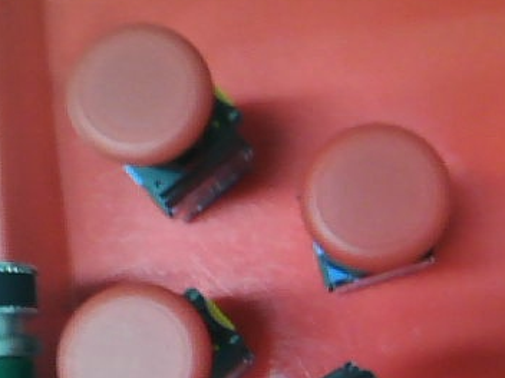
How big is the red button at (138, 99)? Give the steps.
Actual size ≈ 3.7 cm
Edge pixels: (94, 144), (192, 46)
Size in the image = √((192 - 94)² + (144 - 46)²) = 139 px
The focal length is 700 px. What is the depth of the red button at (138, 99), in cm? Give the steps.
Depth = focal length × actual size / size in the image = 700 × 3.7 / 139 = 18.6 cm
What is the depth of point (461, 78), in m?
0.261
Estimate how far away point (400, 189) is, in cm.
17.8
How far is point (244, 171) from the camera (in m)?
0.252
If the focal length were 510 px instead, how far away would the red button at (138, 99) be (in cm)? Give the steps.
Depth = focal length × actual size / size in the image = 510 × 3.7 / 139 = 13.6 cm
